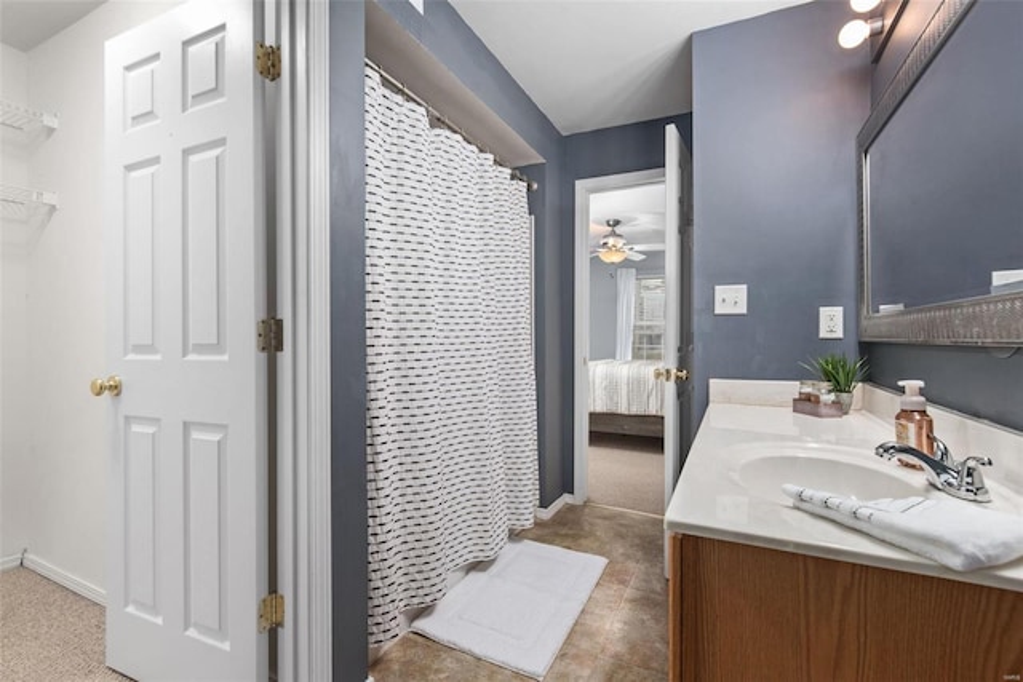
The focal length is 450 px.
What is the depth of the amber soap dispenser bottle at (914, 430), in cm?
98.2
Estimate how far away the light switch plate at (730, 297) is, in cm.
189.7
